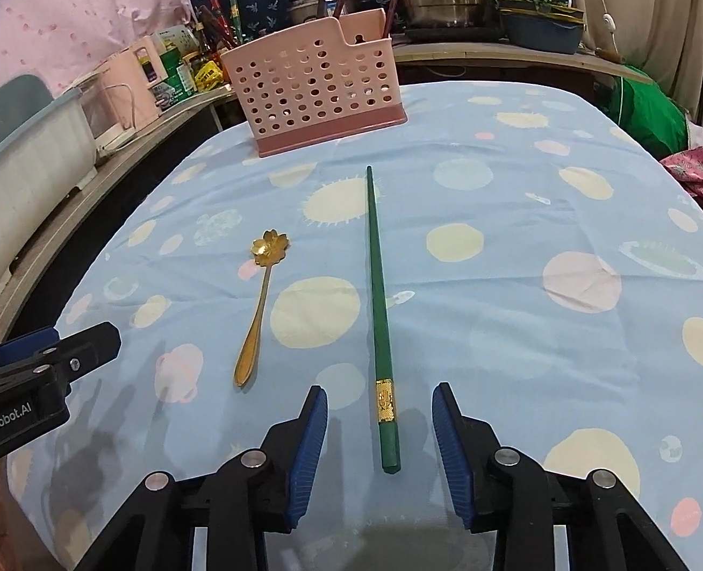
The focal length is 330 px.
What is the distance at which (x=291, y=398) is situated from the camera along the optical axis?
151 mm

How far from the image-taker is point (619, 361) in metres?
0.115

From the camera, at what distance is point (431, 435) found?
0.400 feet

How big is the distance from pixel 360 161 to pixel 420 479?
0.864 ft

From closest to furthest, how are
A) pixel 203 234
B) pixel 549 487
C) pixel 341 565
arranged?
1. pixel 549 487
2. pixel 341 565
3. pixel 203 234

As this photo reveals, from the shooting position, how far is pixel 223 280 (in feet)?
0.745

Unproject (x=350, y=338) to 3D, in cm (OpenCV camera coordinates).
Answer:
(-0.1, 2.7, 16.6)

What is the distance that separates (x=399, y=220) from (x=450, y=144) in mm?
121

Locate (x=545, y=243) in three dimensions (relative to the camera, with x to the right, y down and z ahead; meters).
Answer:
(0.114, -0.027, 0.174)

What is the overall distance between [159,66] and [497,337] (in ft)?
3.130

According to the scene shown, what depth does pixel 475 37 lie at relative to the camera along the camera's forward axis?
2.206ft

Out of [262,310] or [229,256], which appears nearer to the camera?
[262,310]

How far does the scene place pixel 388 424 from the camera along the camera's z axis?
4.96 inches

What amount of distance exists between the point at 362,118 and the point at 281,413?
0.324m

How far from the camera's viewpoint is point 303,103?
1.092 ft

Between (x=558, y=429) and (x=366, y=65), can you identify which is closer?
(x=558, y=429)

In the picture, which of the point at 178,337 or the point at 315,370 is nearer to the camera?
the point at 315,370

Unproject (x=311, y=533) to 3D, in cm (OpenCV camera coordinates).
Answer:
(-1.8, 9.7, 10.5)

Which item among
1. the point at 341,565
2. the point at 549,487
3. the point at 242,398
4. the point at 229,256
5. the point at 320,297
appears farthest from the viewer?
the point at 229,256

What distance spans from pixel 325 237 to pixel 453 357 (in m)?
0.124

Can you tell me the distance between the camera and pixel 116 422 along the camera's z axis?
166mm

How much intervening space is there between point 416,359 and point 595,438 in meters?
0.089

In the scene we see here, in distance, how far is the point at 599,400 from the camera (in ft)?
0.352
